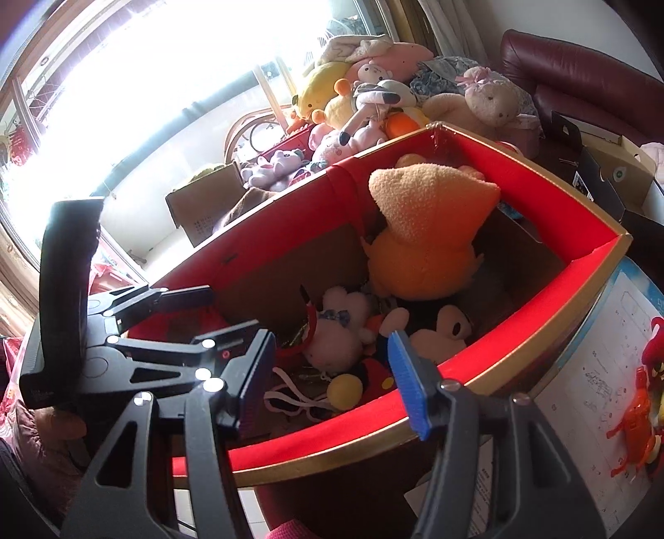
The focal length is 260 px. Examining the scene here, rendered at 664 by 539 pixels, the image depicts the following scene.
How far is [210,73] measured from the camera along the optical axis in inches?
59.98

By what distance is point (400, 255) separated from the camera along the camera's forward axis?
0.256 metres

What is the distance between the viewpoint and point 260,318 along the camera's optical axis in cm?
38.1

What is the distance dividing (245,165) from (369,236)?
1.002 metres

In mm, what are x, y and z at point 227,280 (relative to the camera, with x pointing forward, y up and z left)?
(312, -13, 139)

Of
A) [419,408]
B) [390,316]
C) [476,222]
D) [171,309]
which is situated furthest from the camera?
[390,316]

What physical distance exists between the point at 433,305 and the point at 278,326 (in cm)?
25.3

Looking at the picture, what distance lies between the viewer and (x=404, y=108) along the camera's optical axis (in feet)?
1.778

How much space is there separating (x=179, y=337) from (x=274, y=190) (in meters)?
0.621

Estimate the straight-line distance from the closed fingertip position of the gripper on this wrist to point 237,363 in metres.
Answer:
0.054

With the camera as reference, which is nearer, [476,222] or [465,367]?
[465,367]

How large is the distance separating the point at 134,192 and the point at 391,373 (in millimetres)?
2750

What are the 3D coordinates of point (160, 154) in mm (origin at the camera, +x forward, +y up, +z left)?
(1788, 1084, 1620)

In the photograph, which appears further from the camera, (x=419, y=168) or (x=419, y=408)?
(x=419, y=168)

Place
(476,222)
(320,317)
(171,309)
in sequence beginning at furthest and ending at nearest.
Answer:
(320,317) → (476,222) → (171,309)

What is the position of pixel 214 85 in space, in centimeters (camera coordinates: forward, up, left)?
(161.9, 164.2, 105.2)

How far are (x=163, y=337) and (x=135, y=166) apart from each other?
8.097ft

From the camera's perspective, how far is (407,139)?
0.859 ft

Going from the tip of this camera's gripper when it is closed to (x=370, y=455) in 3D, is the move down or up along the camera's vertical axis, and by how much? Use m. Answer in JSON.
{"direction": "down", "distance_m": 0.045}

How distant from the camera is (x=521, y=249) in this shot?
23.6cm

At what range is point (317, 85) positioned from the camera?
745 millimetres

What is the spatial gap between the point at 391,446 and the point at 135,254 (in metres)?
3.134

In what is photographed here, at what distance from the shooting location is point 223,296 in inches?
12.84

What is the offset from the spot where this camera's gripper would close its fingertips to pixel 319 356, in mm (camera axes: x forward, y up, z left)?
(194, -78, 20)

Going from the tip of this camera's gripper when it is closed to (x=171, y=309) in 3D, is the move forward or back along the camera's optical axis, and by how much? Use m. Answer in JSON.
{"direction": "forward", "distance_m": 0.049}

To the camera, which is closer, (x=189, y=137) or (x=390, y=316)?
(x=390, y=316)

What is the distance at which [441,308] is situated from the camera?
0.269 meters
